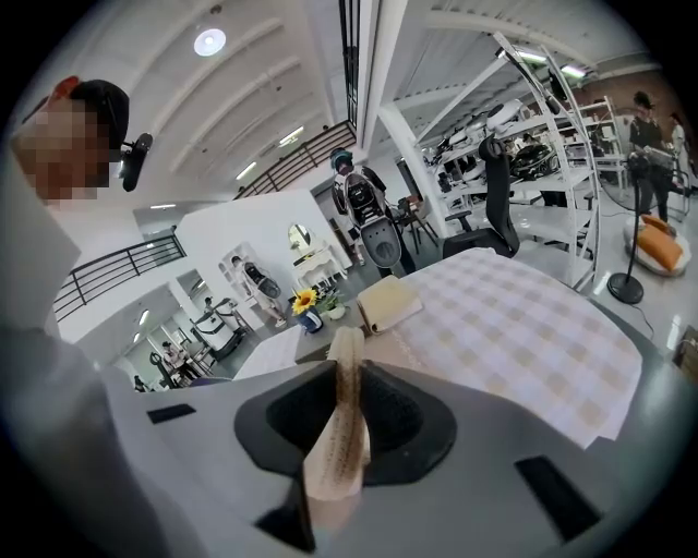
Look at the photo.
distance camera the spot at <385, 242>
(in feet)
4.7
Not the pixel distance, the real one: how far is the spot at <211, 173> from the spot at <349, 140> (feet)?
17.2
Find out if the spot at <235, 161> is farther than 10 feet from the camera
yes
